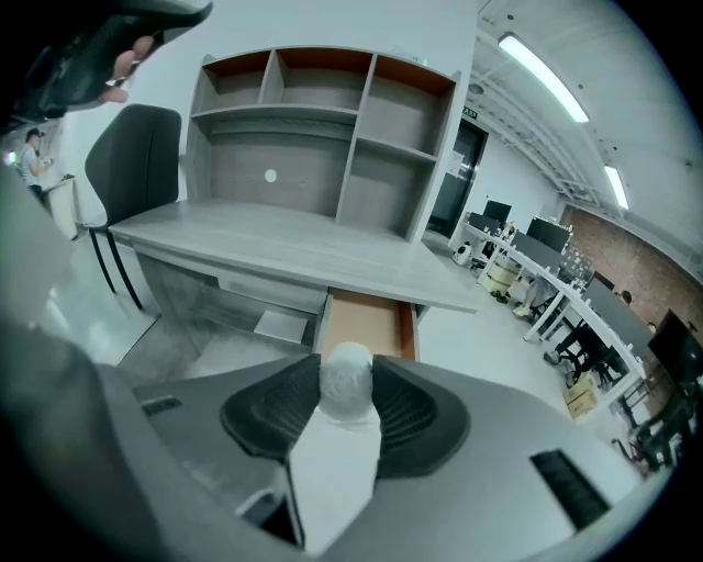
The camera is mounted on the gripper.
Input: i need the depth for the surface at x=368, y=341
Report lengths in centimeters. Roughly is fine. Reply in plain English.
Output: The estimated depth of the surface at x=368, y=341 from the camera is 34 centimeters.
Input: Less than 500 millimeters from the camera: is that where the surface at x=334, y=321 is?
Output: yep
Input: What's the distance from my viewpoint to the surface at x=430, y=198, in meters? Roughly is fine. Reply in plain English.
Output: The surface at x=430, y=198 appears at a camera distance of 0.55 meters.
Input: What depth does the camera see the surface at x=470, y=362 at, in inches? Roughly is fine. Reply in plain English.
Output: Looking through the camera, the surface at x=470, y=362 is about 39 inches away.
